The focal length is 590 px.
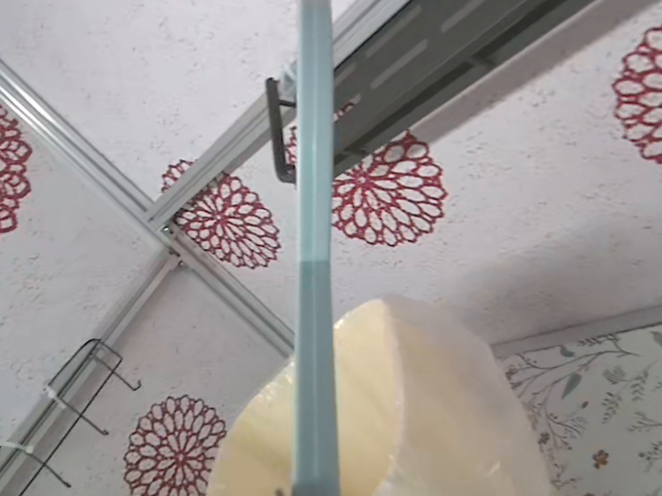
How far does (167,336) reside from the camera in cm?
94.3

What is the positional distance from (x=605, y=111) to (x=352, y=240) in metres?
0.37

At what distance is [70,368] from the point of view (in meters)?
0.82

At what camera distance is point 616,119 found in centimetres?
53.7

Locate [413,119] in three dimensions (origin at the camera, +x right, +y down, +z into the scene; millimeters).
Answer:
(72, -106, 509)

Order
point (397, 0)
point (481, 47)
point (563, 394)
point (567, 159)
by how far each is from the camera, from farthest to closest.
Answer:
point (563, 394) → point (567, 159) → point (397, 0) → point (481, 47)

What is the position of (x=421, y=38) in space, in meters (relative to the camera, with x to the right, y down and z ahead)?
(0.077, -0.167, 0.493)

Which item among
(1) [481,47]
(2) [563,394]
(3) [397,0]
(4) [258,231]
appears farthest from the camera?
(4) [258,231]

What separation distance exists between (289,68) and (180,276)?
466 mm

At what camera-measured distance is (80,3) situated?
71.5 centimetres

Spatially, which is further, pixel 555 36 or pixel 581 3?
pixel 555 36

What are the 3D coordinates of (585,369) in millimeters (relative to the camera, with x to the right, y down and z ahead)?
(272, 119, 644)

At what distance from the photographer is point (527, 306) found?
74.8 cm

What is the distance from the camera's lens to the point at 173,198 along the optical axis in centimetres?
87.9

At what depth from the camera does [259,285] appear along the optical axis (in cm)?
98.6

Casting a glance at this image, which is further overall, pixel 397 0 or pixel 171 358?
pixel 171 358

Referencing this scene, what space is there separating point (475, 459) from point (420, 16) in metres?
0.33

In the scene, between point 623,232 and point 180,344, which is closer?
point 623,232

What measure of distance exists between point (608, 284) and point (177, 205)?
0.59m

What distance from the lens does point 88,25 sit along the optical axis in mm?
738

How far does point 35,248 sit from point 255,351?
0.38 m

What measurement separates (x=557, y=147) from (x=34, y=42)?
698mm

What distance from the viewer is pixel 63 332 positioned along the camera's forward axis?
2.787 feet
